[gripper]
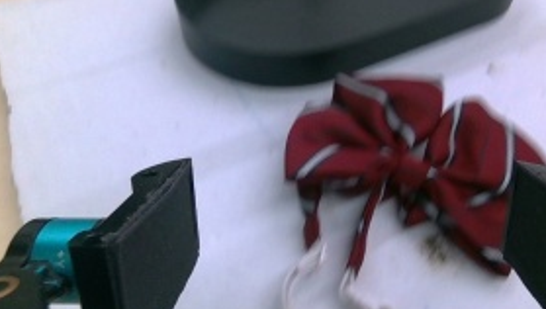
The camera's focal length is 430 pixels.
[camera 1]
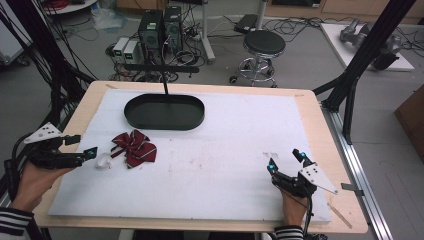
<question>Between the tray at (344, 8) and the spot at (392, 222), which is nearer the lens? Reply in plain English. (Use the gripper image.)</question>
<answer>the spot at (392, 222)</answer>
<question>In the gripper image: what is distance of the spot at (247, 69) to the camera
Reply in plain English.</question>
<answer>It's 0.280 m away.</answer>
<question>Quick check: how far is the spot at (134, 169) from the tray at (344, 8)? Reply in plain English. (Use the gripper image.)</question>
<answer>Close to 0.214 m.</answer>
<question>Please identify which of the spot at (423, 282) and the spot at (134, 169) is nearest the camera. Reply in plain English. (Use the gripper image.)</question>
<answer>The spot at (423, 282) is nearer the lens.</answer>
